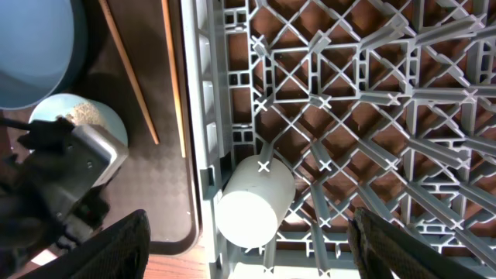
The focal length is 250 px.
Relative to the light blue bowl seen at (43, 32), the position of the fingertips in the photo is lower.
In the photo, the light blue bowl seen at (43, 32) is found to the left of the gripper.
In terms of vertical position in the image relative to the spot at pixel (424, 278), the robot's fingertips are further up.
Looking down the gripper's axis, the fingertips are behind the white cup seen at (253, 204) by 0.110 meters.
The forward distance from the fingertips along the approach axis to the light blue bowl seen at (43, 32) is 0.278 meters.
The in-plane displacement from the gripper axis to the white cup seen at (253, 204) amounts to 0.007 meters to the right and 0.078 meters down.
